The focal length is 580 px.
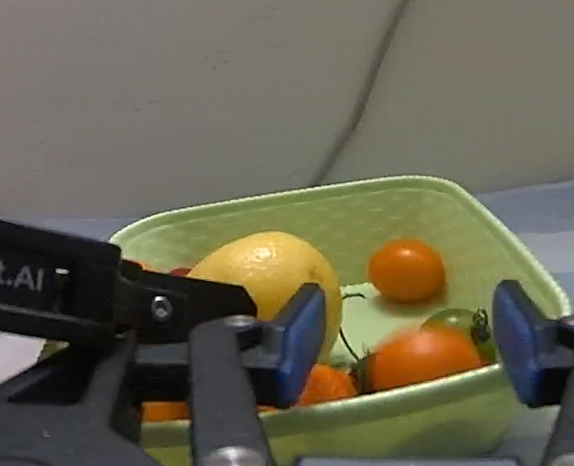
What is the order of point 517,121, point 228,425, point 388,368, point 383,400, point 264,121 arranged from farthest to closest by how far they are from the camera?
1. point 264,121
2. point 517,121
3. point 388,368
4. point 383,400
5. point 228,425

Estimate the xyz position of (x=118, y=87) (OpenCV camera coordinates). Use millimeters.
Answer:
(-139, -112, 449)

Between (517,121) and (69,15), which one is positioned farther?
(69,15)

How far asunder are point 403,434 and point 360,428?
15 mm

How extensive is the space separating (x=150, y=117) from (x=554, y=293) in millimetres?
363

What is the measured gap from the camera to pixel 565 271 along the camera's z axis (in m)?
0.28

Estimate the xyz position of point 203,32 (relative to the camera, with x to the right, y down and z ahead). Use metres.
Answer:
(-0.066, -0.145, 0.414)

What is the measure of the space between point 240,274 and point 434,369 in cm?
7.5

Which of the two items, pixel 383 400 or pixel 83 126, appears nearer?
pixel 383 400

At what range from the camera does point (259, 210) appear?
297 millimetres

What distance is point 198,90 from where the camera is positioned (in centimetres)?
43.4

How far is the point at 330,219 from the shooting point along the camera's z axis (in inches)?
11.66

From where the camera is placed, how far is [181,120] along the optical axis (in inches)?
17.61

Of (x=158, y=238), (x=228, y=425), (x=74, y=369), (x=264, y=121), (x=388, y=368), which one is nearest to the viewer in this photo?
(x=228, y=425)

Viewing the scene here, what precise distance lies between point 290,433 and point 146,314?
49 mm

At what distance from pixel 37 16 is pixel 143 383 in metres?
0.44

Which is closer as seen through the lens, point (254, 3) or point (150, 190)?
point (254, 3)

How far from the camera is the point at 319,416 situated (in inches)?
5.54

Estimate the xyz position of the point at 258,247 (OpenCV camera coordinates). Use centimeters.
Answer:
(-1.0, 0.5, 20.8)

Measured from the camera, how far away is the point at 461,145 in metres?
0.41

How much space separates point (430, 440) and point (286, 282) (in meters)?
0.07

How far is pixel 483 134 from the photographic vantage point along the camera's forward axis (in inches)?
15.64

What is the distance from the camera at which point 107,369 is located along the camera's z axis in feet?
0.28
